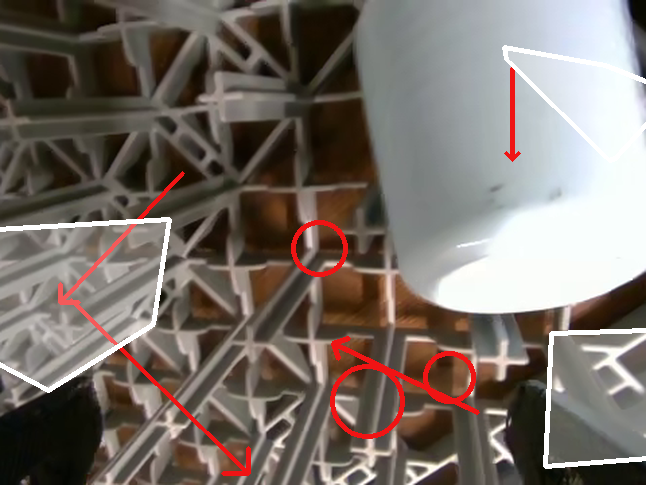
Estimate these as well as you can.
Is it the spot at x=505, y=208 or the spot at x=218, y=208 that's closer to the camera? The spot at x=505, y=208
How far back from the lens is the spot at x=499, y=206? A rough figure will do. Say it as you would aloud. Ten centimetres
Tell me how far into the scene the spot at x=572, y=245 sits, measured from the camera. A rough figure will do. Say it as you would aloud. Eleven centimetres
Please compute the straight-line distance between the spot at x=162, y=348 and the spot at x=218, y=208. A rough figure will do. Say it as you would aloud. Eleven centimetres
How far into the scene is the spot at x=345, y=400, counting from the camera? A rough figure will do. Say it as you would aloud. Twenty-three centimetres
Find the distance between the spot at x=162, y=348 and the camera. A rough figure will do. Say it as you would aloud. Twenty-five centimetres
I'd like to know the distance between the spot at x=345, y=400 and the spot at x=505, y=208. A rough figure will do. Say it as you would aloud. Sixteen centimetres
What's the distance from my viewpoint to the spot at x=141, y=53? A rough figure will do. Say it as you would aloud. Twenty centimetres
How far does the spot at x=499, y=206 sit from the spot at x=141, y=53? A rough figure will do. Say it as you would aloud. Eighteen centimetres
